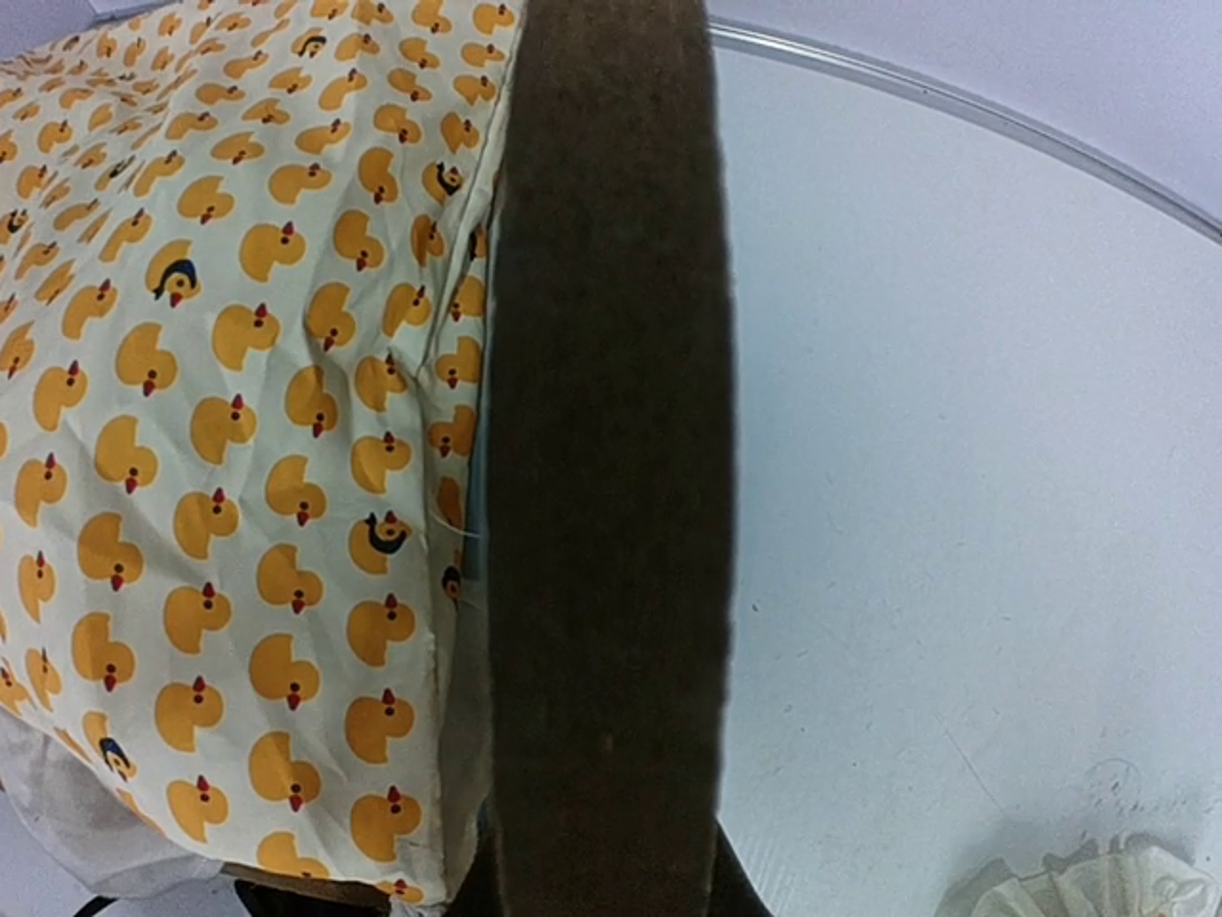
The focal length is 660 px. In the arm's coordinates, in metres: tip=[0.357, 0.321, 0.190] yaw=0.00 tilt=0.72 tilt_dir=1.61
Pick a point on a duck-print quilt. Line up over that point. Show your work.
Duck-print quilt: at (249, 182)
Going straight down, the gripper lands at: (614, 688)
Gap right in the picture ≈ -0.095 m
Gap up in the picture ≈ 0.138 m
Picture right, in the arm's axes = (cos(yaw), sin(yaw)) = (cos(0.00), sin(0.00)) = (1.000, 0.000)
Picture up, in the arm's axes = (-sin(yaw), cos(yaw)) = (0.000, 1.000)
Move = gap right × picture right + gap up × picture up = -0.095 × (1.000, 0.000) + 0.138 × (0.000, 1.000) = (-0.095, 0.138) m
Target = tip + move = (0.357, 0.321) + (-0.095, 0.138) = (0.262, 0.459) m
Distance to move = √((-0.095)² + 0.138²) = 0.168 m
Lined up to begin with (within 0.02 m)? 0.168 ≥ 0.02, so no
